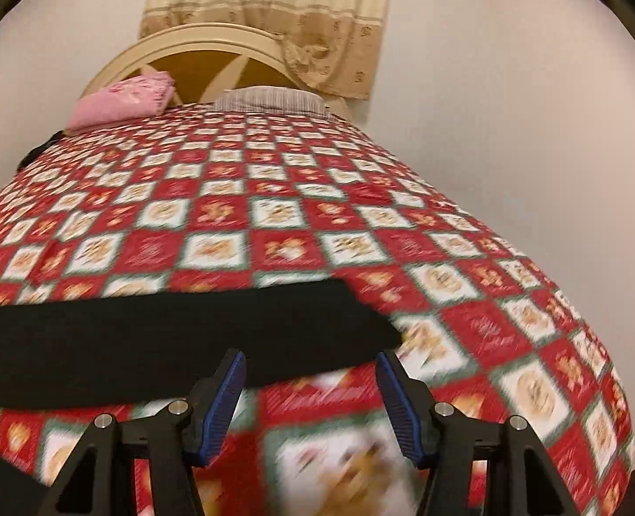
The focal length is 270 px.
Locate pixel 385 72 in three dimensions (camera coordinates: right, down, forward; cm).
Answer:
(44.6, -121.3, 142.2)

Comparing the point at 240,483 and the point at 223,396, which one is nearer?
the point at 223,396

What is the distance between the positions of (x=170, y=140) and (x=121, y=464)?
2.940ft

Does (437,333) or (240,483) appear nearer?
(240,483)

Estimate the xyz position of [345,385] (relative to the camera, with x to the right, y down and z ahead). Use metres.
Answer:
(0.021, 0.093, 0.184)

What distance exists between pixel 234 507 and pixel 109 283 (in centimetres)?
28.0

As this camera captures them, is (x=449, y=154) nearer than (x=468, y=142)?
No

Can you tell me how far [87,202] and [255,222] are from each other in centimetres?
37.7

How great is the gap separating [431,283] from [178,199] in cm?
42.2

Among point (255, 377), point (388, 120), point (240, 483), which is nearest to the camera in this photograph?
point (240, 483)

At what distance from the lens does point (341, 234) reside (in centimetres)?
41.2

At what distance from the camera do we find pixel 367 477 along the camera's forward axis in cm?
12.1

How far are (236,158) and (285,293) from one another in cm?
46.7

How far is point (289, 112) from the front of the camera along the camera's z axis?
46.85 inches

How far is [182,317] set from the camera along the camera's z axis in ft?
0.74

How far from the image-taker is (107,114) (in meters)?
0.87

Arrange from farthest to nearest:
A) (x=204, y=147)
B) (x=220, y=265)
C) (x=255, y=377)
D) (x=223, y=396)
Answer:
(x=204, y=147)
(x=220, y=265)
(x=255, y=377)
(x=223, y=396)

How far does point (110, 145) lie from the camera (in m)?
0.67

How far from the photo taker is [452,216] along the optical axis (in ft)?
1.82

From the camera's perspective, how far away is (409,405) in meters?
0.07

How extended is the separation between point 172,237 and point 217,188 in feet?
0.57

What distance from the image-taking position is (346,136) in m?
0.97

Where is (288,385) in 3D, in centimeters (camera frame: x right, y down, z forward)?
(-2.1, 9.1, 17.9)
